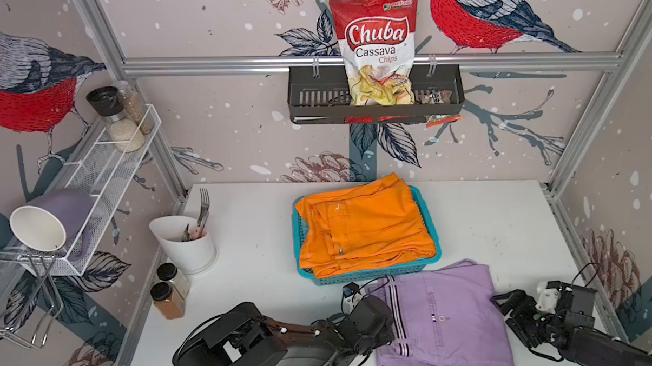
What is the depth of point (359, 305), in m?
0.730
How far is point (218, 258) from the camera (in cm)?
106.9
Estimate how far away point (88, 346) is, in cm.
86.2
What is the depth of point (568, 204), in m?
1.238
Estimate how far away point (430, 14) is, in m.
0.904
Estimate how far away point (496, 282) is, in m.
1.009
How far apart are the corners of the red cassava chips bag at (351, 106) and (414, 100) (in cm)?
14.2
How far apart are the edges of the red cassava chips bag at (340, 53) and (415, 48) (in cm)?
16.1
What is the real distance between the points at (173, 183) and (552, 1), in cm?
111.8
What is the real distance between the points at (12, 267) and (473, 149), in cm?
112.2
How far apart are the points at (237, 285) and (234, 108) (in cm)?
47.9
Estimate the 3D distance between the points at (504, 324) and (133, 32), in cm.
110.5
